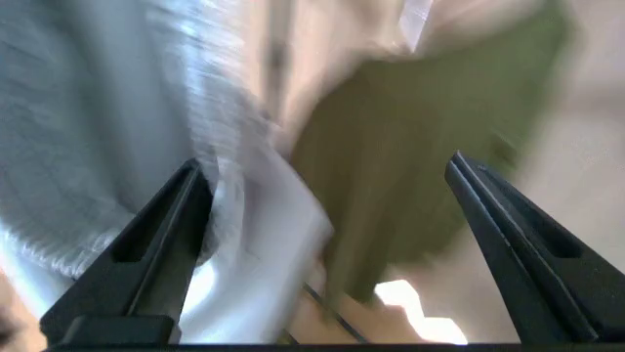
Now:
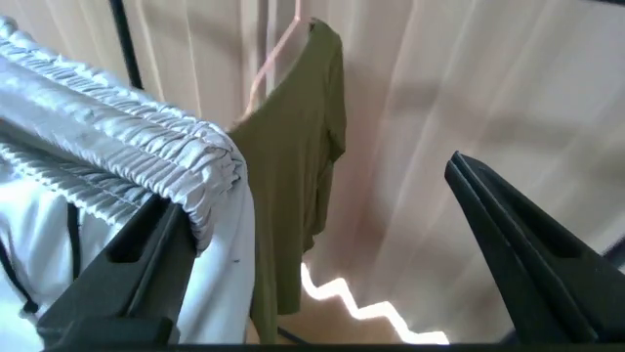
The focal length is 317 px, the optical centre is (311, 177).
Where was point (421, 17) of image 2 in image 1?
out of view
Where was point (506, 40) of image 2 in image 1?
out of view
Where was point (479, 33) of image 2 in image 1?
out of view
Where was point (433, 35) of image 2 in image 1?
out of view
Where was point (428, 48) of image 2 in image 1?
out of view
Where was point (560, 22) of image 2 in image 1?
out of view
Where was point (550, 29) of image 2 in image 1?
out of view
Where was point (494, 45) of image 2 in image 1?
out of view
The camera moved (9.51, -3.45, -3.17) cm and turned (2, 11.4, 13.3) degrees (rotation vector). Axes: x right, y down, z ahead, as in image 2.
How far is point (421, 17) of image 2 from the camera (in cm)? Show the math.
In image 1: out of view, so can't triangulate
Estimated depth ≈ 50.3 cm
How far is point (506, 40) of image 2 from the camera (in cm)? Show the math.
In image 1: out of view, so can't triangulate
Estimated depth ≈ 48.4 cm
